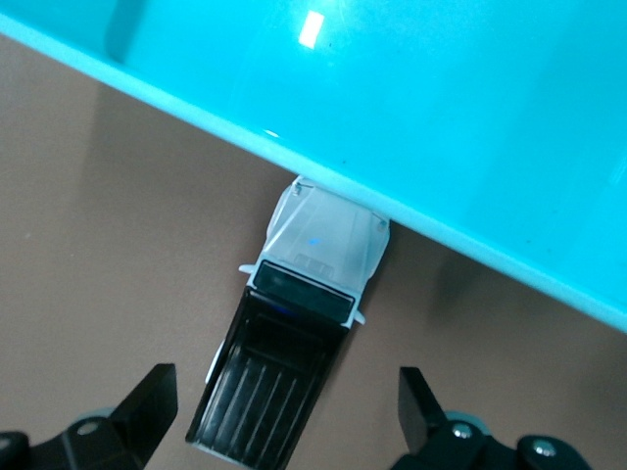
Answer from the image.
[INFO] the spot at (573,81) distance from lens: 17.6 centimetres
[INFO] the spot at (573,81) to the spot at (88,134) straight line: 23.7 centimetres
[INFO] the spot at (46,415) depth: 20.9 centimetres
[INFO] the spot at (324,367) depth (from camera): 14.9 centimetres
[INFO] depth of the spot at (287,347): 14.8 centimetres
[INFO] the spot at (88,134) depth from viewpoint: 19.0 centimetres
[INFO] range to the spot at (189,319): 19.8 centimetres
